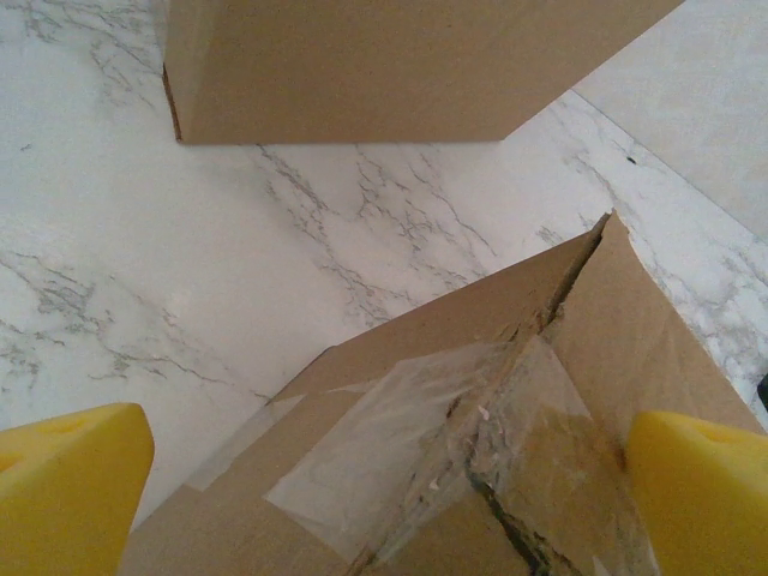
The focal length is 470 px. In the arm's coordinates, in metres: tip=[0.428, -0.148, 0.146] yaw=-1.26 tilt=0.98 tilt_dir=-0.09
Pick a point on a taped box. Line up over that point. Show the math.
Taped box: pixel (480, 409)
Spot straight below the gripper: (387, 432)
Error right in the picture ≈ 0.006 m
Error up in the picture ≈ 0.003 m
Picture right, in the arm's axes = (cos(yaw), sin(yaw)) = (cos(-1.26), sin(-1.26)) = (0.306, -0.952)
Picture up, in the arm's axes = (-sin(yaw), cos(yaw)) = (0.952, 0.306)
Move = error right × picture right + error up × picture up = 0.006 × (0.306, -0.952) + 0.003 × (0.952, 0.306) = (0.005, -0.005) m
New position = tip + move = (0.428, -0.148) + (0.005, -0.005) = (0.433, -0.153) m
Distance to move = √(0.005² + (-0.005)²) = 0.007 m
Lined up already (within 0.02 m)? 0.007 < 0.02, so yes
